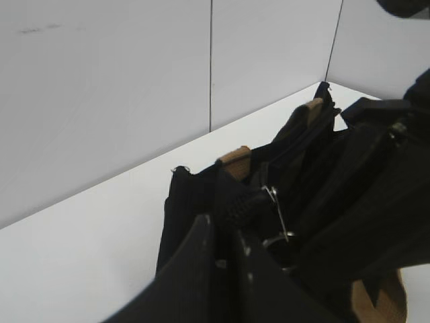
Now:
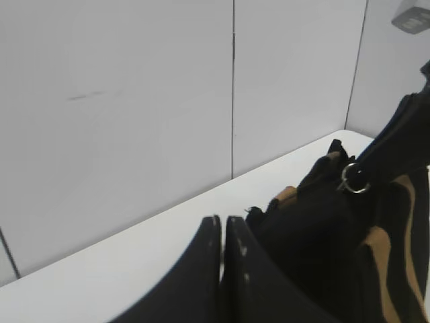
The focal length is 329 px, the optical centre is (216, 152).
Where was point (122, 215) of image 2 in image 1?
[92, 170]
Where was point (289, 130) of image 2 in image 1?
[270, 81]
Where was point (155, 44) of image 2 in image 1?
out of view
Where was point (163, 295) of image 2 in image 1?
on the gripper
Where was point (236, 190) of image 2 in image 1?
[215, 143]
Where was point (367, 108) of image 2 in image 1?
[348, 57]
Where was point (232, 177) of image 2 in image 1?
[210, 130]
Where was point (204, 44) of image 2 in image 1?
out of view
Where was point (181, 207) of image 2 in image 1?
[156, 161]
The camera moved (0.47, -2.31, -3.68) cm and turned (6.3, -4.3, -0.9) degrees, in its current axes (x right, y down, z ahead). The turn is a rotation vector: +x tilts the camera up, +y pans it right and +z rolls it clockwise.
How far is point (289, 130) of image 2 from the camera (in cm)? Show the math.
Match in image 1: (270, 81)
Lens distortion: small
Corrected for the turn = (270, 81) rotated by (-6.3, 4.3, 0.9) degrees = (295, 118)
Parallax in y = 118 − 130 = -12 px
Pixels from centre = 118 − 152 = -34 px
Depth = (focal length × move down − pixels from centre × move ahead) / parallax = (329 × (-2.31) − (-34) × (-3.68)) / (-12) = (-759.99 − 125.12) / (-12) = -885.11 / (-12) = 73.8 cm
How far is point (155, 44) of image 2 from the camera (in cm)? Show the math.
Match in image 1: out of view, so can't triangulate
Estimated depth ≈ 45.6 cm
